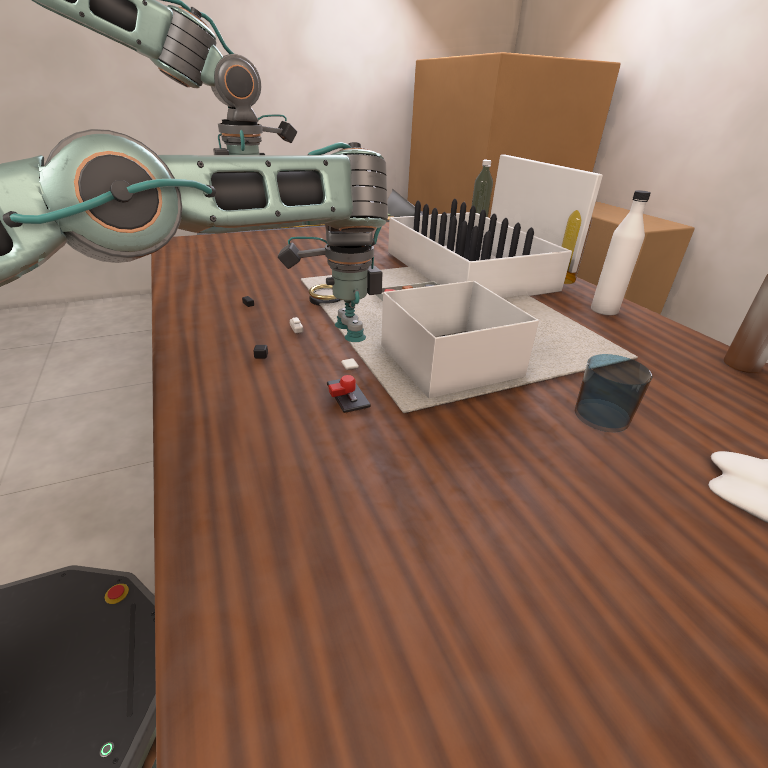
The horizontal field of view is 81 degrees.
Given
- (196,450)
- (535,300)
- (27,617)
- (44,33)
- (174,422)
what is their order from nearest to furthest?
(196,450), (174,422), (27,617), (535,300), (44,33)

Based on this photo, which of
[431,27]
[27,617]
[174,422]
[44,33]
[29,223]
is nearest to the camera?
[29,223]

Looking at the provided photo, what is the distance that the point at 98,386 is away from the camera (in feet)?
6.96

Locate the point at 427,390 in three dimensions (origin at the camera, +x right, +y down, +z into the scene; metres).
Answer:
(0.079, 0.012, 0.814)

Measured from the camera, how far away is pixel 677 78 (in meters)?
2.27

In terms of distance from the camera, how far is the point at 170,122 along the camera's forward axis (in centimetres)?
264.9

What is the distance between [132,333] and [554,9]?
10.796 feet

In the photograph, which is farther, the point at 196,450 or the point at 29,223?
the point at 196,450

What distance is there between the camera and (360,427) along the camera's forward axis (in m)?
0.75

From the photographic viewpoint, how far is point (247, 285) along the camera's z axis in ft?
4.17

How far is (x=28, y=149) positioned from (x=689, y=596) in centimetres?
337.6

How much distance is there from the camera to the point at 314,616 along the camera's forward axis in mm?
479

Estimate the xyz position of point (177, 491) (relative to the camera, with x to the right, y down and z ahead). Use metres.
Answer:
(-0.284, 0.148, 0.619)

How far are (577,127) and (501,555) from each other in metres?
2.78

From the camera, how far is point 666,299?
2.54 meters

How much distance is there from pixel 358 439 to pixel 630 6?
3.03 meters

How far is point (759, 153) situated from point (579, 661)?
2525 millimetres

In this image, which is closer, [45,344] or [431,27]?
[45,344]

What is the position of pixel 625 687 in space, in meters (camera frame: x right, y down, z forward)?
(0.232, 0.291, 0.431)

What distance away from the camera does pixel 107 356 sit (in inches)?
92.76

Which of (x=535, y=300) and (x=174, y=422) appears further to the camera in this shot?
(x=535, y=300)

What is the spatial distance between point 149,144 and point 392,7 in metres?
1.72

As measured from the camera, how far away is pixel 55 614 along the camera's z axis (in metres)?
0.96
